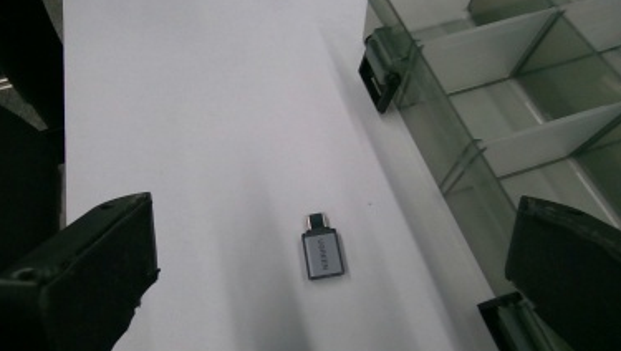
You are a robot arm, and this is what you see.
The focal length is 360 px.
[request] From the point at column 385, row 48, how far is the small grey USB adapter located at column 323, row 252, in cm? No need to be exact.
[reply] Looks like 9 centimetres.
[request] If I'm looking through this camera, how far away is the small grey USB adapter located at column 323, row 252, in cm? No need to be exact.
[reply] Roughly 14 centimetres.
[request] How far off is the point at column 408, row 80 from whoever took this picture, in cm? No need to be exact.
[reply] Its depth is about 15 centimetres.
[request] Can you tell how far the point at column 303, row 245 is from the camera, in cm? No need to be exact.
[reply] I'd estimate 15 centimetres.
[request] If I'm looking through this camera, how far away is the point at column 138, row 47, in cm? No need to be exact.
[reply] It's 20 centimetres away.
